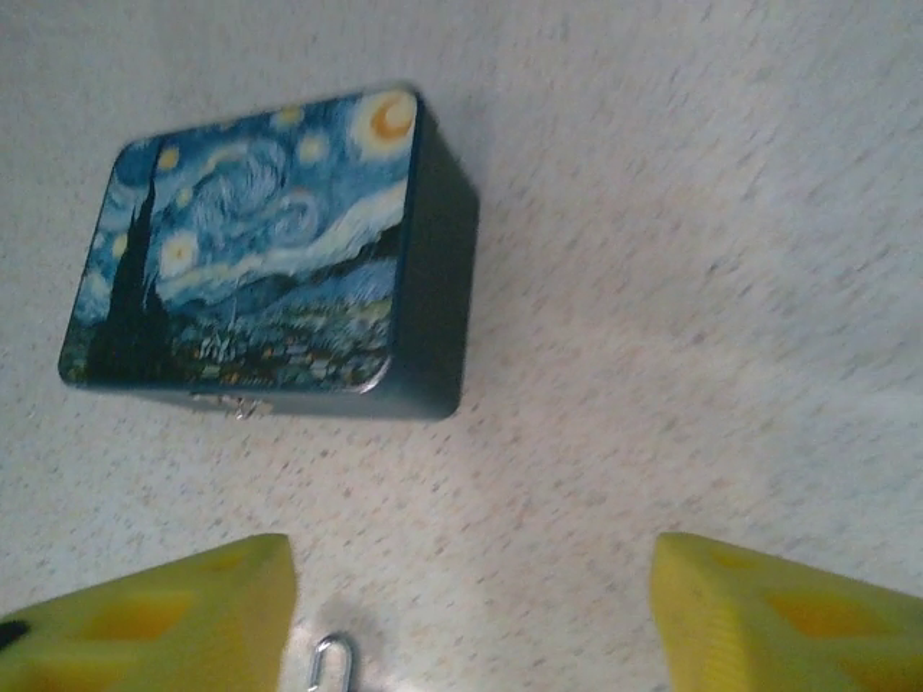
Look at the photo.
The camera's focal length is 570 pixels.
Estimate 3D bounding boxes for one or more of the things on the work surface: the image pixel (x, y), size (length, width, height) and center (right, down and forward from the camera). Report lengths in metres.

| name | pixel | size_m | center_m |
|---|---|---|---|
| blue metal tin box | [316, 258] | [0.171, 0.129, 0.076] | [-0.084, -0.030, 0.271] |

